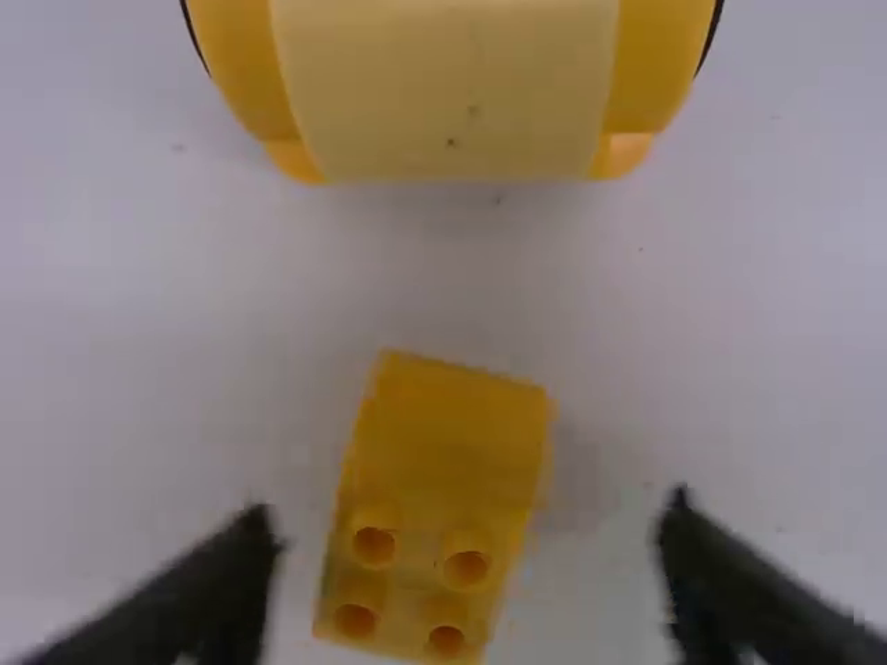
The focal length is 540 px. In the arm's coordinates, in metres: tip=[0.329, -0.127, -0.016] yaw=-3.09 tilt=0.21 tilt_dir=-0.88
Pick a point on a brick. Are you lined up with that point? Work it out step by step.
Brick: at (444, 471)
Where the gripper would land: (458, 534)
Offset right in the image ≈ -0.001 m
Offset up in the image ≈ 0.015 m
Image right, in the arm's axes = (cos(yaw), sin(yaw)) = (cos(-3.09), sin(-3.09)) = (-0.999, -0.052)
Image up, in the arm's axes = (-sin(yaw), cos(yaw)) = (0.052, -0.999)
Move = offset right × image right + offset up × image up = -0.001 × (-0.999, -0.052) + 0.015 × (0.052, -0.999) = (0.002, -0.015) m
New position = tip + move = (0.329, -0.127) + (0.002, -0.015) = (0.331, -0.142) m
Distance to move = √(0.002² + (-0.015)²) = 0.015 m
Lined up (within 0.02 m)? 0.015 < 0.02, so yes
